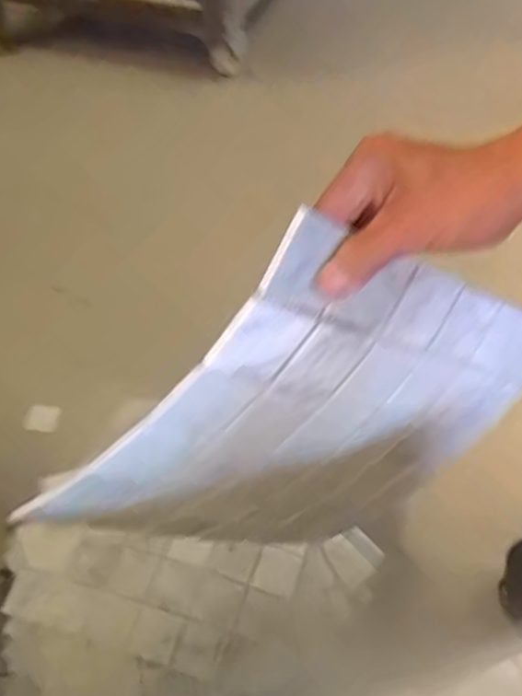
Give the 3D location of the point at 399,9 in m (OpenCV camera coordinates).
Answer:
(0.379, -0.933, 1.931)

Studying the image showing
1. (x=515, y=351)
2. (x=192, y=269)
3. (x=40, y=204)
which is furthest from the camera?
(x=192, y=269)

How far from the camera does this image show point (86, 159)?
159.7cm

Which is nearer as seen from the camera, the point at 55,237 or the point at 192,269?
the point at 55,237

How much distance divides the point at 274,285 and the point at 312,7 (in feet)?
5.460

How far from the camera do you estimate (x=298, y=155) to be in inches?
73.28

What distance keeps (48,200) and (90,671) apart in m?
1.052

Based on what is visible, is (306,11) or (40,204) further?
(306,11)

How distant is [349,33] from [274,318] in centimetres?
173.0

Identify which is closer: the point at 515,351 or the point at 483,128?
the point at 515,351

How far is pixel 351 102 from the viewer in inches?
75.98

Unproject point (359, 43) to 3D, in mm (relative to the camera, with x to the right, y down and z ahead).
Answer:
(265, -823, 1911)

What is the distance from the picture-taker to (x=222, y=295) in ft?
6.589

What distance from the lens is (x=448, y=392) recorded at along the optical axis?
509mm

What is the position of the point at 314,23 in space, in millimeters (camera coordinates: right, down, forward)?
(136, -835, 1820)

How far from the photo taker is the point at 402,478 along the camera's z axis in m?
0.577

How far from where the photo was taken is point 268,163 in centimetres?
185.2

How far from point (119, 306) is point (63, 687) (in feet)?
3.772

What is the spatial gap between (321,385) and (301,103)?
1551 mm

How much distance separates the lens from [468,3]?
1.979 metres

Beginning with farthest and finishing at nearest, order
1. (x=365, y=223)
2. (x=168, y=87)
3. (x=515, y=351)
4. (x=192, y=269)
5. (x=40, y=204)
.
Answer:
1. (x=192, y=269)
2. (x=168, y=87)
3. (x=40, y=204)
4. (x=515, y=351)
5. (x=365, y=223)

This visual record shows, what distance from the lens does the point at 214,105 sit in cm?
177.6

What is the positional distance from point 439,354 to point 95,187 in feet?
4.302
